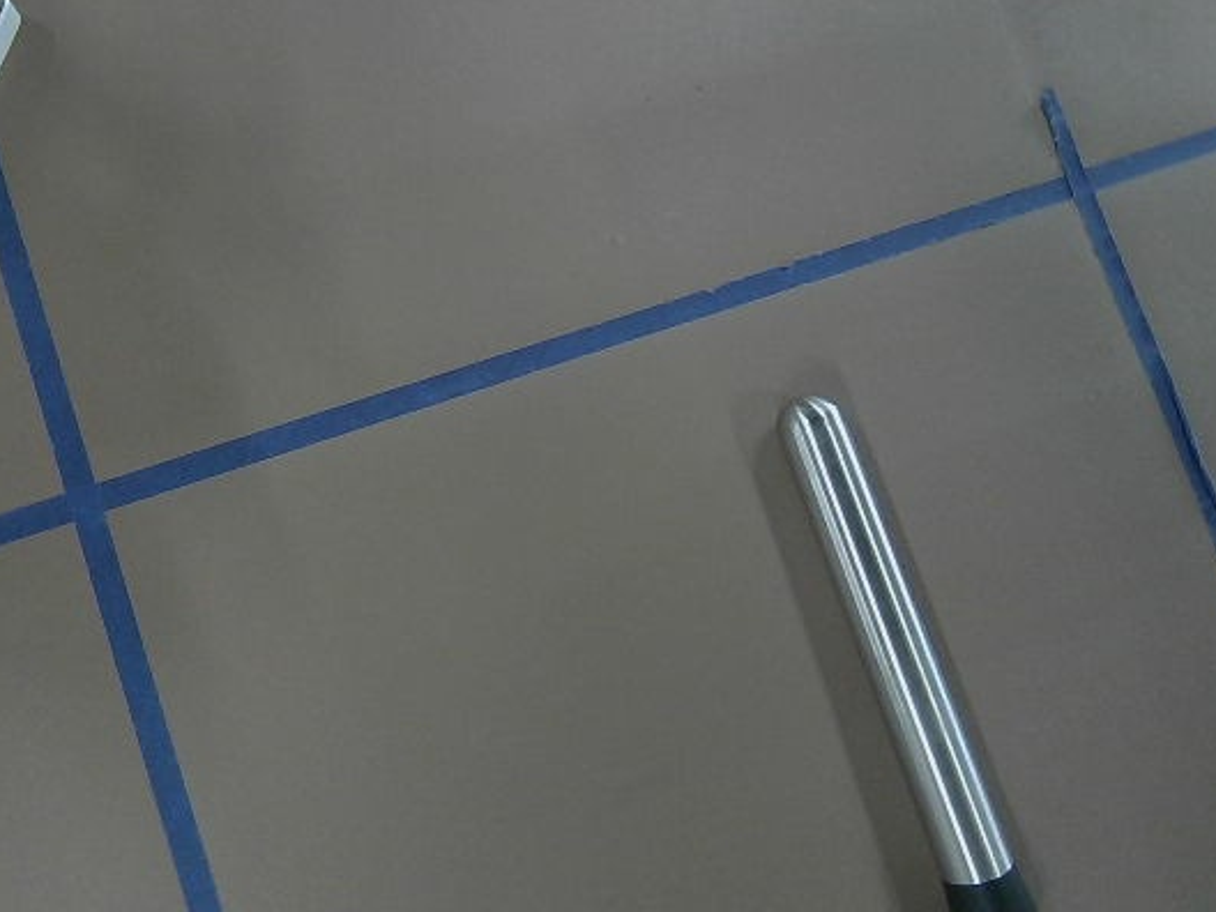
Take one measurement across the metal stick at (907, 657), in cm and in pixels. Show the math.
True size ≈ 2.7 cm
Endpoints: (871, 671), (940, 646)
Size in the image = √((940 − 871)² + (671 − 646)²) = 73 px
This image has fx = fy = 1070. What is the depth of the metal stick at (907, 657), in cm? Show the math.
Distance from the camera = focal length × true size / size in the image = 1070 × 2.7 / 73 = 39.6 cm
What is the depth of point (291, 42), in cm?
39.7
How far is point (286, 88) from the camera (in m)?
0.394
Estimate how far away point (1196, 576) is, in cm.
41.8
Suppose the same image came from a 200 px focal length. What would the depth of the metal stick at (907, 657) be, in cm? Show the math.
Distance from the camera = focal length × true size / size in the image = 200 × 2.7 / 73 = 7.4 cm
